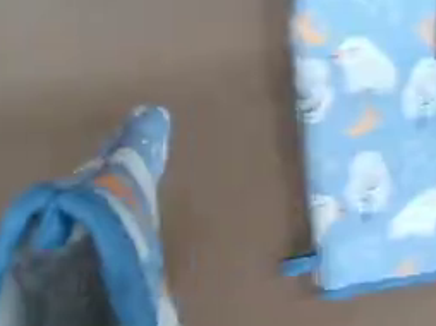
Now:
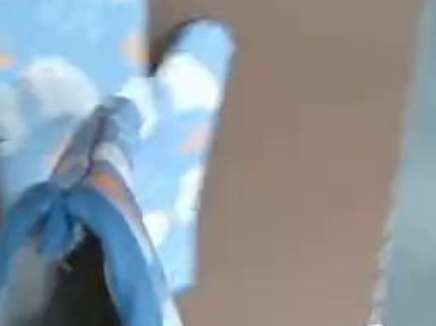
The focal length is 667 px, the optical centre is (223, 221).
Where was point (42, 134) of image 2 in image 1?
[345, 105]
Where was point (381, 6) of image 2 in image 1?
out of view
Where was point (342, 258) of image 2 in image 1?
out of view
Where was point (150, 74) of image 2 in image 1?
out of view
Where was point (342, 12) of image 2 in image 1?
out of view
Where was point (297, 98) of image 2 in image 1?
out of view
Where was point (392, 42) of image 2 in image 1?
out of view
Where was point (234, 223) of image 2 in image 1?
out of view
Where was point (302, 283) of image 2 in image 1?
out of view
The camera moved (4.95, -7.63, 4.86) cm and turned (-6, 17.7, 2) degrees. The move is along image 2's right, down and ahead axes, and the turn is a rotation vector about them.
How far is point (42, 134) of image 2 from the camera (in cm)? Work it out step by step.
Match in image 1: (345, 105)
Lens distortion: small
Corrected for the turn = (345, 105) rotated by (6, -17.7, -2) degrees = (132, 31)
Parallax in y = 31 - 134 = -103 px
Pixels from centre = 31 - 221 = -190 px
Depth = (focal length × move down - pixels from centre × move ahead) / parallax = (667 × (-7.63) - (-190) × 4.86) / (-103) = (-5089.21 - (-923.4)) / (-103) = -4165.81 / (-103) = 40.4 cm
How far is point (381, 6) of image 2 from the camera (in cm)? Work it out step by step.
Match in image 1: out of view, so can't triangulate
Depth by eye ≈ 52.7 cm
